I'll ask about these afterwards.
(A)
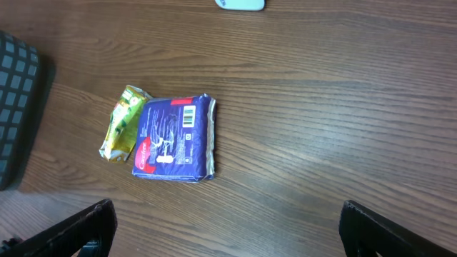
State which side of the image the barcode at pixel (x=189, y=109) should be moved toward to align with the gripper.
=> right
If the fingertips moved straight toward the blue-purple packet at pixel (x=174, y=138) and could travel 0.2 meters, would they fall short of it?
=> yep
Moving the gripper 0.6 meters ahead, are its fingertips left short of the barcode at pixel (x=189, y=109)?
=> nope
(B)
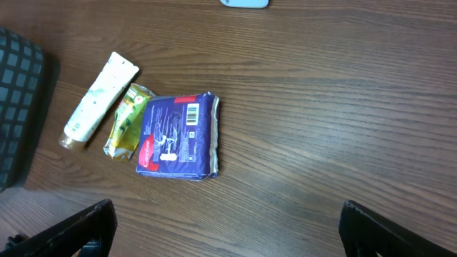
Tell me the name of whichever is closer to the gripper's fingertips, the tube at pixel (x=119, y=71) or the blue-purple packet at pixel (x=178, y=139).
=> the blue-purple packet
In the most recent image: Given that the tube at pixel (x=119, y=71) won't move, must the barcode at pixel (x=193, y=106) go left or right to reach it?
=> left
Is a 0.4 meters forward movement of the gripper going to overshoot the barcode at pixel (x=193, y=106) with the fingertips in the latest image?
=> yep
